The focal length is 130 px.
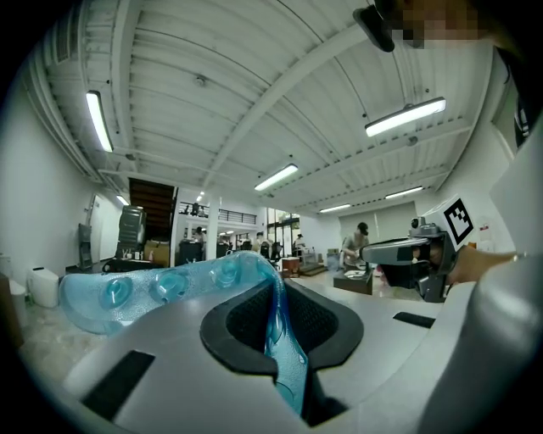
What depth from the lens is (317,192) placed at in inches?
156.24

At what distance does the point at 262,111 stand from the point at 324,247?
228.23 inches

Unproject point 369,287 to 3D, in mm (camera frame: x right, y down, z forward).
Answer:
(1662, 1261, 1767)

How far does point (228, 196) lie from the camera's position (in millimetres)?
3592

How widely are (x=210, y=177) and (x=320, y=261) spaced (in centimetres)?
566.6

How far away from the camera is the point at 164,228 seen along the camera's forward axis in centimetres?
340.6

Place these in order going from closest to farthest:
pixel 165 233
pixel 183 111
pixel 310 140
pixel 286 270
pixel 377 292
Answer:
pixel 183 111, pixel 310 140, pixel 377 292, pixel 165 233, pixel 286 270

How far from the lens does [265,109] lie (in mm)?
1220

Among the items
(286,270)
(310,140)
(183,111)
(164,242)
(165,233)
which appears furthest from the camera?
(286,270)

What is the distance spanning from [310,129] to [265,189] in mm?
2273

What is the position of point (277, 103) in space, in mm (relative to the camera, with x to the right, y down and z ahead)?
(41, -1408, 1298)

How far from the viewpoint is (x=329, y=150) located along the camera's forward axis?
2117 mm

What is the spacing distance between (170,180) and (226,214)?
3494mm

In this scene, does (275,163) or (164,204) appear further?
(164,204)

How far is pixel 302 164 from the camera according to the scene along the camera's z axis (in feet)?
8.385

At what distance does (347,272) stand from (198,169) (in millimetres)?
3582

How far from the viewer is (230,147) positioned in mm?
1818

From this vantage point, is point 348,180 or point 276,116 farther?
point 348,180

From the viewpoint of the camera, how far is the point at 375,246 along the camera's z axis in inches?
6.48

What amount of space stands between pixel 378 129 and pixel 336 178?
6.424 ft

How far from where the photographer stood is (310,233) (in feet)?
20.245

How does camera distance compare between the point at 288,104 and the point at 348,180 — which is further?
the point at 348,180

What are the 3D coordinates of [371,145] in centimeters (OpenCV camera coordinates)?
(175.9, -129.3, 183.1)
